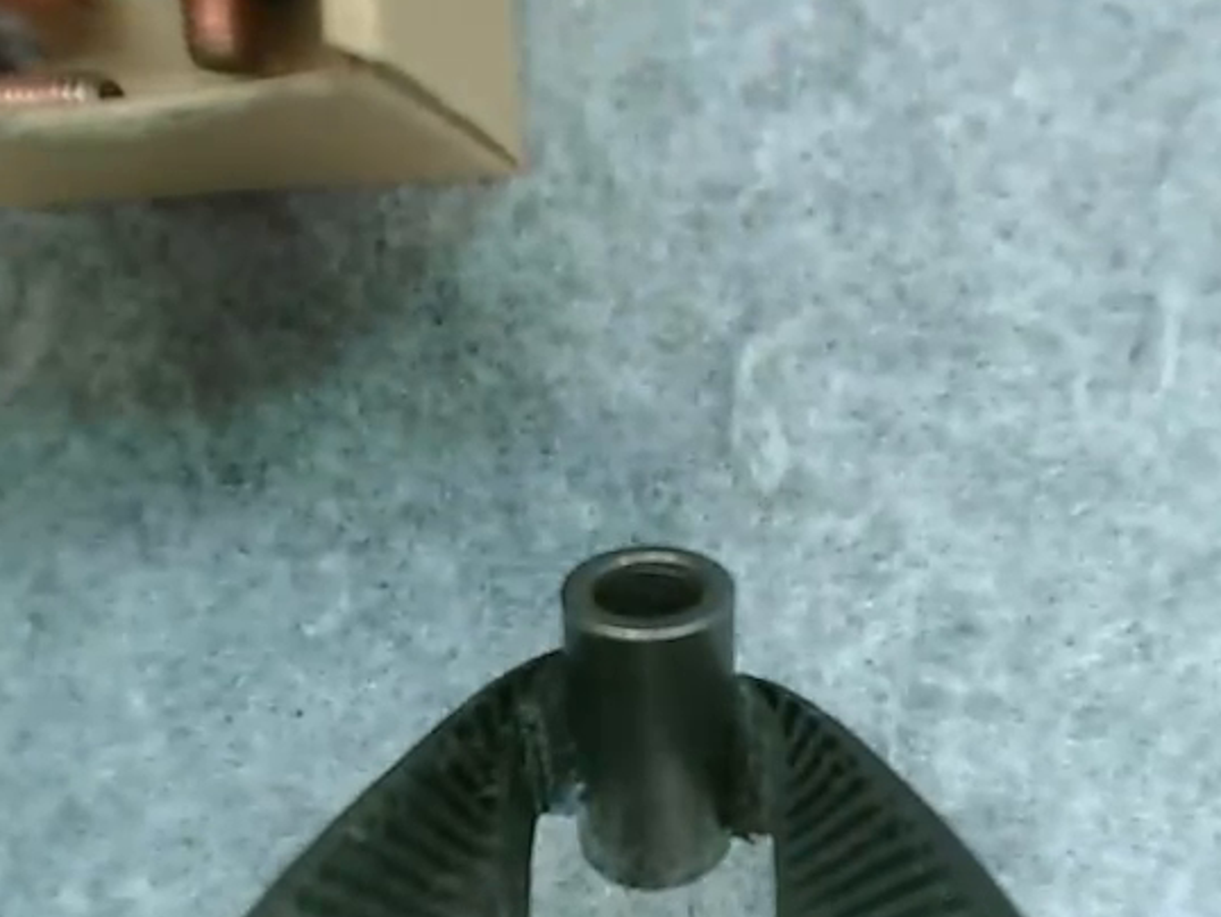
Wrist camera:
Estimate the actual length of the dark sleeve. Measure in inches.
Roughly 1.5 inches.

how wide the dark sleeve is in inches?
Roughly 0.8 inches.

